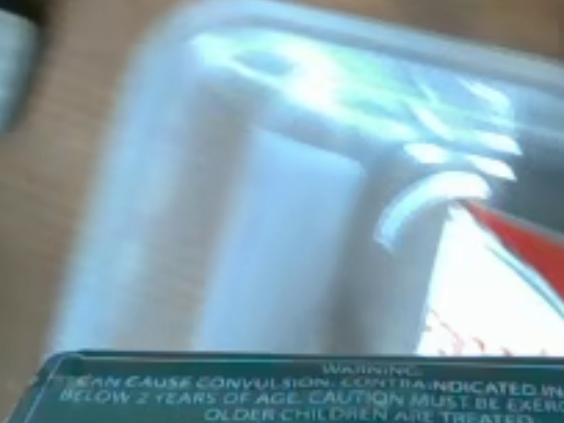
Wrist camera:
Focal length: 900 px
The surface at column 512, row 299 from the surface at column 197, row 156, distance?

about 11.0 centimetres

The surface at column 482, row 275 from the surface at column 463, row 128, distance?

about 5.5 centimetres

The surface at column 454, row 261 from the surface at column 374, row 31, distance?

about 7.8 centimetres

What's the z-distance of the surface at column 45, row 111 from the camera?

about 28.1 centimetres

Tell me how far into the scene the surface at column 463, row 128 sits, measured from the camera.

about 22.7 centimetres

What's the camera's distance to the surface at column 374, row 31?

about 23.9 centimetres

